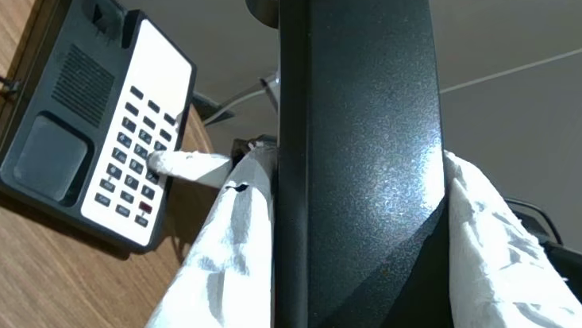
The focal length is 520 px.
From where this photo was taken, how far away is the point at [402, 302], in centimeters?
9.5 cm
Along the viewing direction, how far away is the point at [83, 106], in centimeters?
41.6 cm
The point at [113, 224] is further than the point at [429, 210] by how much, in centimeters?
32.6 cm
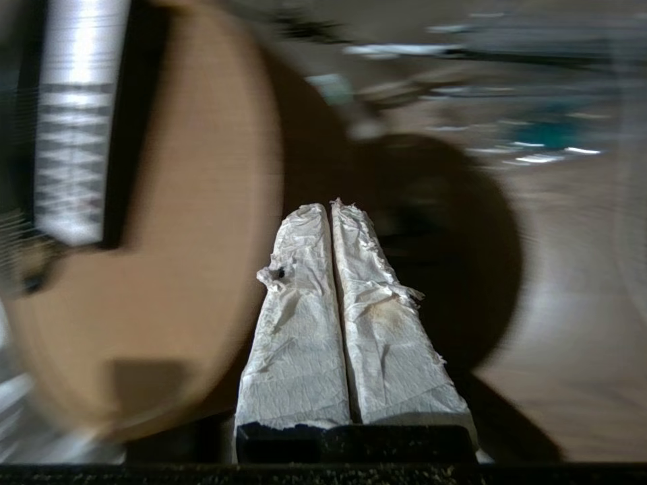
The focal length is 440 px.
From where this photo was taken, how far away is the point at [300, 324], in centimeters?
8.2 cm
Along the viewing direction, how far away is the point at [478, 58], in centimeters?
62.6 cm
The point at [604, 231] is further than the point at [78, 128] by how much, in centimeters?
38.1 cm
